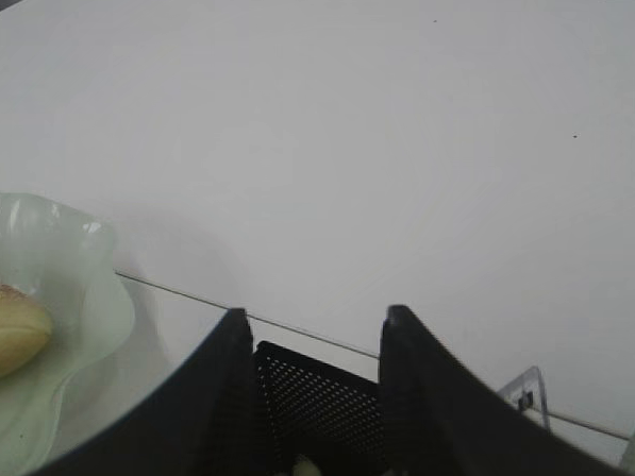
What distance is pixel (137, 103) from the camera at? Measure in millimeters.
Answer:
524 millimeters
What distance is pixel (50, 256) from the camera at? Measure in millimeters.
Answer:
333 millimeters
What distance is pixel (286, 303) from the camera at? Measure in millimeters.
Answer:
332 millimeters
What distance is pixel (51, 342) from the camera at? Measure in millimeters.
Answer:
312 millimeters
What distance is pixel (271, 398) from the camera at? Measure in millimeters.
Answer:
197 millimeters
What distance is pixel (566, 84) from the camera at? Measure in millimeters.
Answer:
501 millimeters
